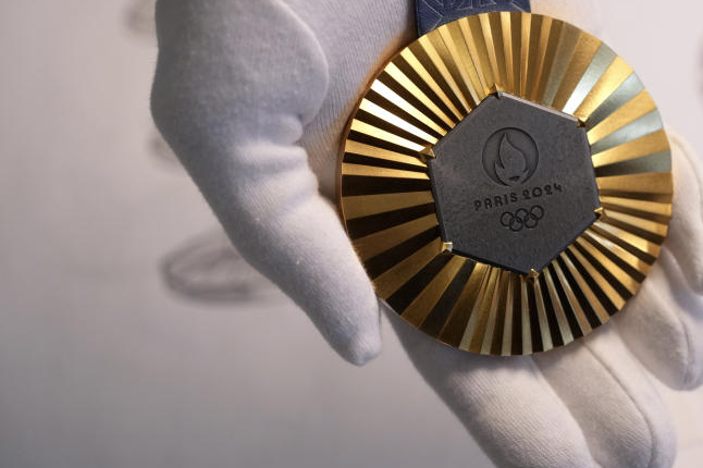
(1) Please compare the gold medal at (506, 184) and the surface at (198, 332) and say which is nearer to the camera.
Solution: gold medal at (506, 184)
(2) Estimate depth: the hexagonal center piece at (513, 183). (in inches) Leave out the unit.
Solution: 14.3
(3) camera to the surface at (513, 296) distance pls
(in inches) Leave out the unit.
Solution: 14.3
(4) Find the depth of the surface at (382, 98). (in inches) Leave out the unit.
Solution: 14.2
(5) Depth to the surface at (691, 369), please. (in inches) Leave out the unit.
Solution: 14.9
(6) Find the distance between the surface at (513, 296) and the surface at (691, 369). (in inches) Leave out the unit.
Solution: 2.1
